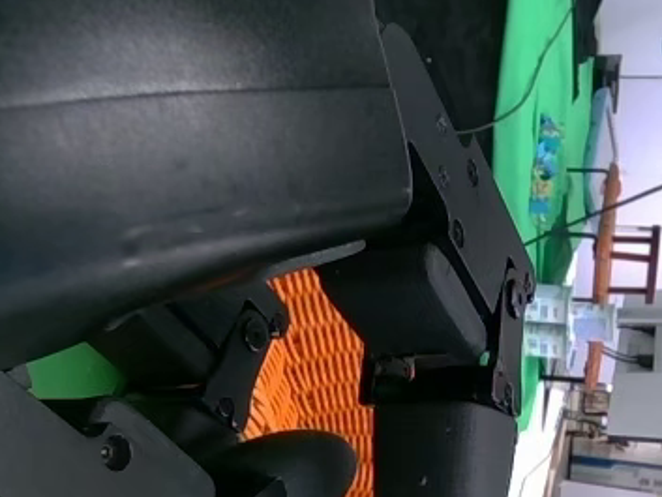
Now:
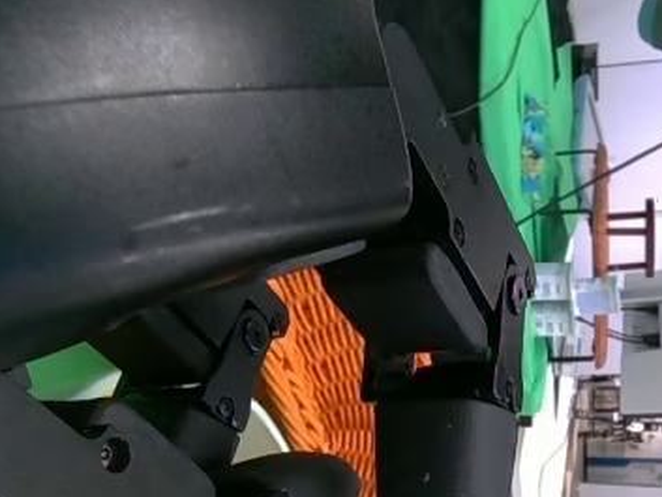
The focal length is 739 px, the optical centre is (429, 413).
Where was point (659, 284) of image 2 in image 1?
[658, 308]
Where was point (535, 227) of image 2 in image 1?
[539, 250]
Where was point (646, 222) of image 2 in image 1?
[650, 248]
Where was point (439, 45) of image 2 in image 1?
[459, 61]
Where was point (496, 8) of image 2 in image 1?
[519, 29]
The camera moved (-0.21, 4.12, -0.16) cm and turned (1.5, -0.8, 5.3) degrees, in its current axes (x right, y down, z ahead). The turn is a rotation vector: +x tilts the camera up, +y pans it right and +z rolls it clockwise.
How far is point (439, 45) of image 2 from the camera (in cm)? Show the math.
Same point in image 1: (459, 61)
Lens distortion: small
Without the rotation = (459, 61) rotated by (-1.5, 0.8, -5.3) degrees = (438, 83)
Parallax in y = 83 - 45 = 38 px
Pixels from centre = 83 - 413 = -330 px
Depth = (focal length · move down - pixels from centre · move ahead) / parallax = (739 · 4.12 - (-330) · (-0.16)) / 38 = (3044.68 - 52.8) / 38 = 2991.88 / 38 = 78.7 cm
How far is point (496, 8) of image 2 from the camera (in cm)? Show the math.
Same point in image 1: (519, 29)
Lens distortion: small
Without the rotation = (519, 29) rotated by (-1.5, 0.8, -5.3) degrees = (494, 46)
Parallax in y = 46 - 8 = 38 px
Pixels from centre = 46 - 413 = -367 px
Depth = (focal length · move down - pixels from centre · move ahead) / parallax = (739 · 4.12 - (-367) · (-0.16)) / 38 = (3044.68 - 58.72) / 38 = 2985.96 / 38 = 78.6 cm
